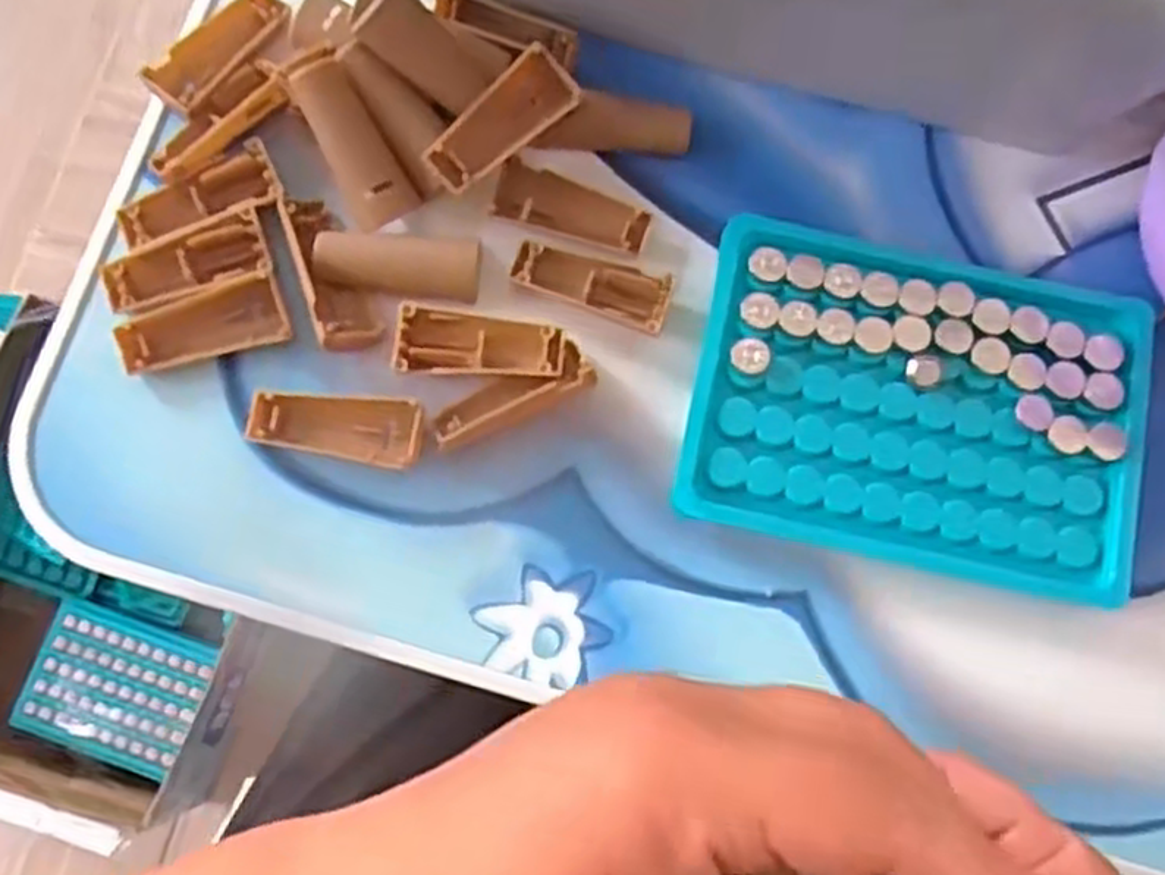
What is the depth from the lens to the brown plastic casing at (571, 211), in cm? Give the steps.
Opposite edges: (496, 183), (646, 233)
Physical size across the view ≈ 5.0 cm
Size in the image = sqrt((646 - 496)^2 + (233 - 183)^2) = 158 px
Focal length ≈ 1010 px
Distance = focal length * physical size / size in the image = 1010 * 5.0 / 158 = 32.0 cm
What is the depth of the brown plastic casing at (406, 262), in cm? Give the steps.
Opposite edges: (311, 257), (479, 273)
Physical size across the view ≈ 5.2 cm
Size in the image = sqrt((479 - 311)^2 + (273 - 257)^2) = 169 px
Distance = focal length * physical size / size in the image = 1010 * 5.2 / 169 = 31.1 cm
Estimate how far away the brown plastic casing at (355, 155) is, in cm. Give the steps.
Opposite edges: (301, 67), (392, 221)
Physical size across the view ≈ 5.5 cm
Size in the image = sqrt((392 - 301)^2 + (221 - 67)^2) = 179 px
Distance = focal length * physical size / size in the image = 1010 * 5.5 / 179 = 31.0 cm
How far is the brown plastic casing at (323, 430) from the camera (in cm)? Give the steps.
Opposite edges: (248, 415), (423, 437)
Physical size across the view ≈ 5.2 cm
Size in the image = sqrt((423 - 248)^2 + (437 - 415)^2) = 176 px
Distance = focal length * physical size / size in the image = 1010 * 5.2 / 176 = 29.8 cm
